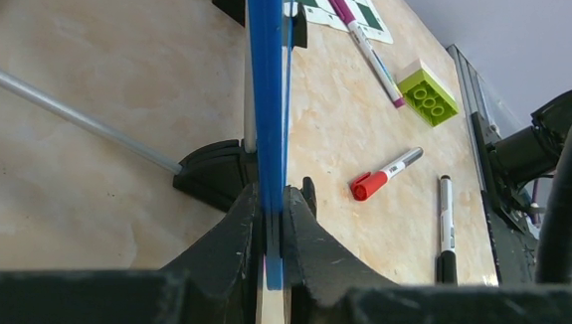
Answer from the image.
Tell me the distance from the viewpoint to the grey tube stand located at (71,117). Roughly 0.167 m
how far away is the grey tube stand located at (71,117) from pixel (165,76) Roughly 0.061 m
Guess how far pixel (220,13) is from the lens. Roughly 0.283 m
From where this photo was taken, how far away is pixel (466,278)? Roughly 0.364 m
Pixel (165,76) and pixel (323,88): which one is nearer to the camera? Pixel (165,76)
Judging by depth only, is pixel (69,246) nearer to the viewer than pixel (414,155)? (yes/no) Yes
